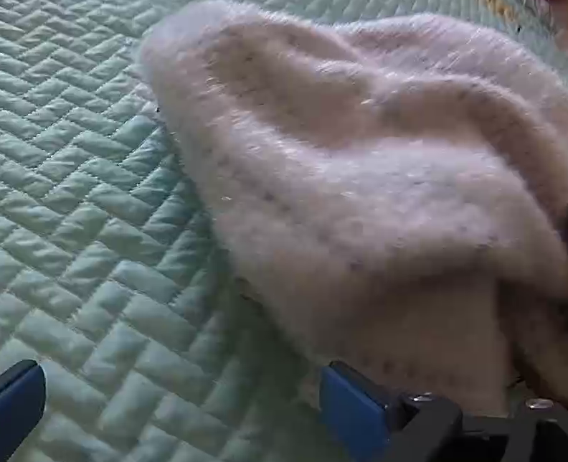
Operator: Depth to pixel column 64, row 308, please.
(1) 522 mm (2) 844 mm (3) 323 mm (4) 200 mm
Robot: 4
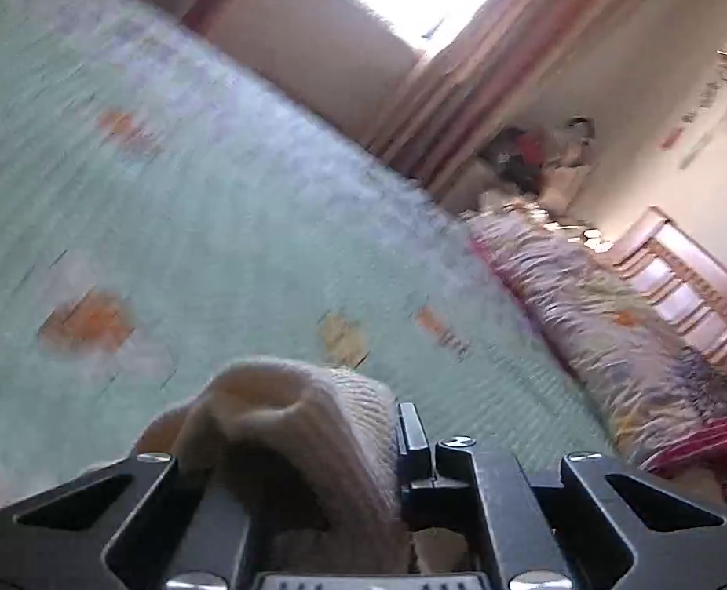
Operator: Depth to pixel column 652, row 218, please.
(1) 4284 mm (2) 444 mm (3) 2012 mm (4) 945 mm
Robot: 3
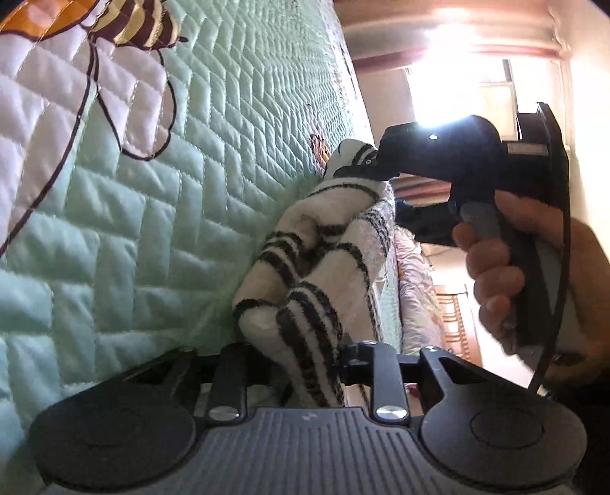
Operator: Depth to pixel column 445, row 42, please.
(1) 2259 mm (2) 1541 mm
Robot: 2
